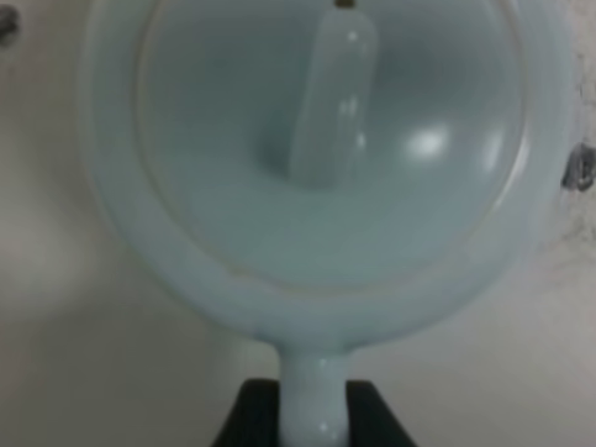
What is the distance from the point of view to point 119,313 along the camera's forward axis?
183mm

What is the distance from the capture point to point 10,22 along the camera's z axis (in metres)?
0.182

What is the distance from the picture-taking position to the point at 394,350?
187mm

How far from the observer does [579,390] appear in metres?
0.187

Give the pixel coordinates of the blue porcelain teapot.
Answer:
(321,121)

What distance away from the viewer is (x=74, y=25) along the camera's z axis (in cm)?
18.2

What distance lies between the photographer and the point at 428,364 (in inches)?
7.38

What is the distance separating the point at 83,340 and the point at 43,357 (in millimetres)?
10

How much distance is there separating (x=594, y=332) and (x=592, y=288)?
0.036 ft

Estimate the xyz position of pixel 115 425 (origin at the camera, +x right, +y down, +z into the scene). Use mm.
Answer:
(-44, 49, 183)

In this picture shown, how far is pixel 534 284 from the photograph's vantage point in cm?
18.8

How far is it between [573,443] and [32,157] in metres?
0.149

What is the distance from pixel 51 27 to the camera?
0.182m

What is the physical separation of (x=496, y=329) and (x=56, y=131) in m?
0.119

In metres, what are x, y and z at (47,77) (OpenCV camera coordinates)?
(-0.061, -0.036, 0.182)
